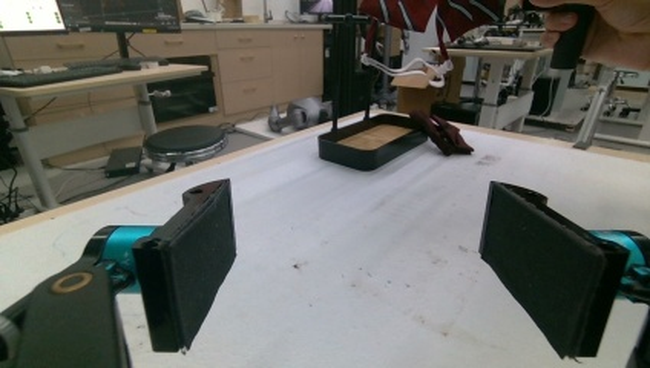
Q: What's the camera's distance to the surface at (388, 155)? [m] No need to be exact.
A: 0.47 m
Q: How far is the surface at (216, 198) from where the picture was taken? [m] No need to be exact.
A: 0.09 m
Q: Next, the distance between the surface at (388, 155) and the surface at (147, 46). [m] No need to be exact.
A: 2.40 m
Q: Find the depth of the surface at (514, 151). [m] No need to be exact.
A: 0.52 m
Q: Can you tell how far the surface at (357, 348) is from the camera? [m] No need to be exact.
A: 0.20 m
